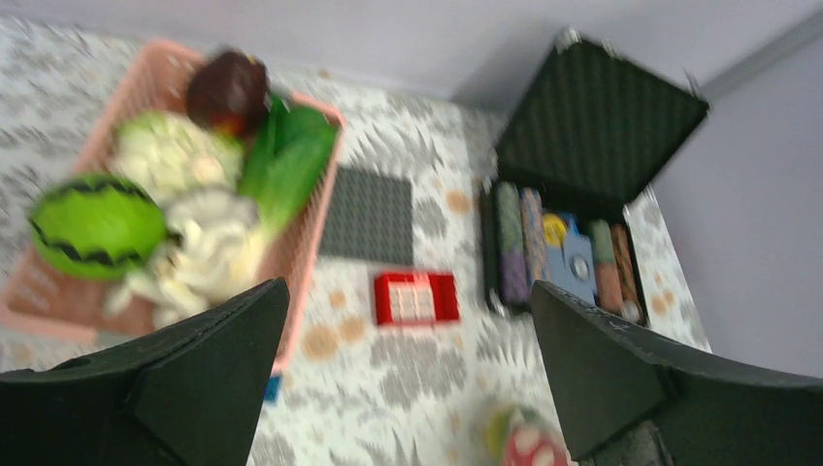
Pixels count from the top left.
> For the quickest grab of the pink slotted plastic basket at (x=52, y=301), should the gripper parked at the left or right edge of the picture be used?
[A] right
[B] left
[B]
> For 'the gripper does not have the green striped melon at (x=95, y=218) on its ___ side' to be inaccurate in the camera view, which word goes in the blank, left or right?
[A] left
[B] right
[A]
